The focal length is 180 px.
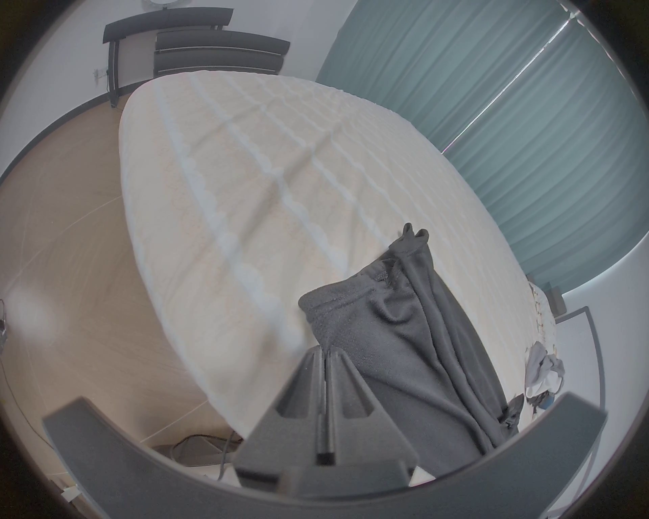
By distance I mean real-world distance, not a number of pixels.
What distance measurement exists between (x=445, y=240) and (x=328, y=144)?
27.2cm

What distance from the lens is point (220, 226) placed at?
12.7cm

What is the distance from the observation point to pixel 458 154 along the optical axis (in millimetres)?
1061

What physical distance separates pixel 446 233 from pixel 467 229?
17.7cm

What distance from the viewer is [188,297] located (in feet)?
0.325

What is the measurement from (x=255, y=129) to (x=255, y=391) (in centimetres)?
29.4

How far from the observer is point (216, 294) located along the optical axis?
0.108 m

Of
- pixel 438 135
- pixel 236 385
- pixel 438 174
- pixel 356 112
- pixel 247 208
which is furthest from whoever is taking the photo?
pixel 438 135

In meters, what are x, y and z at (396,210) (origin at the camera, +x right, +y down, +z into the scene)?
(0.112, -0.075, 0.252)

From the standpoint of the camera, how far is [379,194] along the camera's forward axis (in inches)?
9.87

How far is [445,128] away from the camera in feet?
3.354

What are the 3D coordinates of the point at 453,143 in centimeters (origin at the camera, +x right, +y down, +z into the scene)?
(104.5, -93.0, 104.3)

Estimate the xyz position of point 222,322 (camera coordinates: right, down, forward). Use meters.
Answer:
(-0.067, 0.042, 0.103)

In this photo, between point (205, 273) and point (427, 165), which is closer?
point (205, 273)

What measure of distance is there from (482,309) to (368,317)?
0.307m

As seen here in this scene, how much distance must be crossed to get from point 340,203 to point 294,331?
0.490 ft

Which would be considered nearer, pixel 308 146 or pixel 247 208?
pixel 247 208

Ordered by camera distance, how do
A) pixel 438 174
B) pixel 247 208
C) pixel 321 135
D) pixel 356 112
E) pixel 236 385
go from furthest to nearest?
pixel 438 174
pixel 356 112
pixel 321 135
pixel 247 208
pixel 236 385

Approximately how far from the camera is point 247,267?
0.125 meters

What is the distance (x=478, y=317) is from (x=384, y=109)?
1.053m

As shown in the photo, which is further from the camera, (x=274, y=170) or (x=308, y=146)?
(x=308, y=146)

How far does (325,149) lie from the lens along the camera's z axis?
0.803ft

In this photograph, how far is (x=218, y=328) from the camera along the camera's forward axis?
0.329ft
